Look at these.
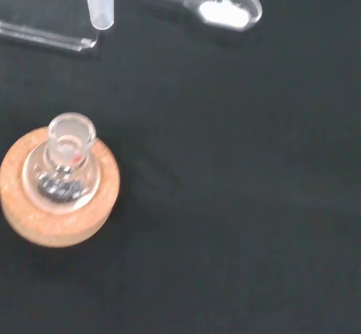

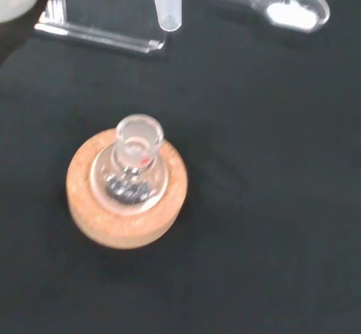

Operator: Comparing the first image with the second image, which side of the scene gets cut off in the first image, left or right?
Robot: Left
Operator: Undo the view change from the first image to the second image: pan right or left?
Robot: Right
